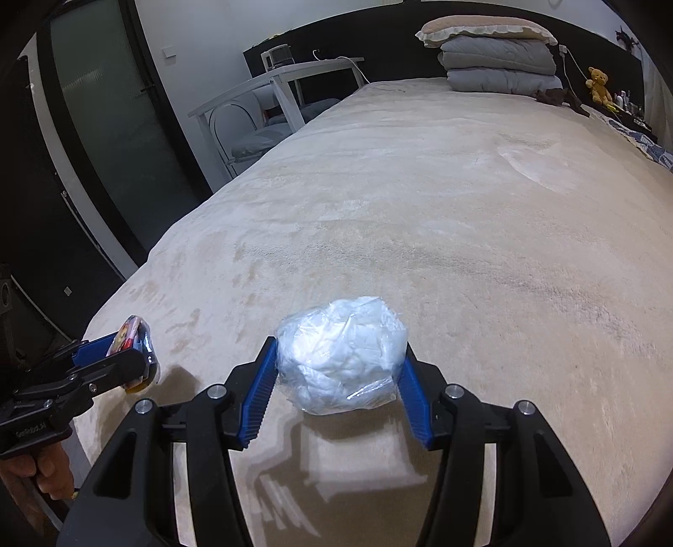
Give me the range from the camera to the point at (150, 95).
around 91.5 centimeters
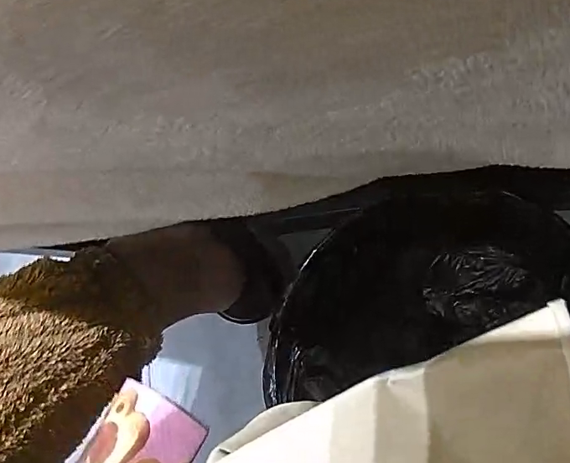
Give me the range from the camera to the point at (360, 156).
around 14.2 centimeters
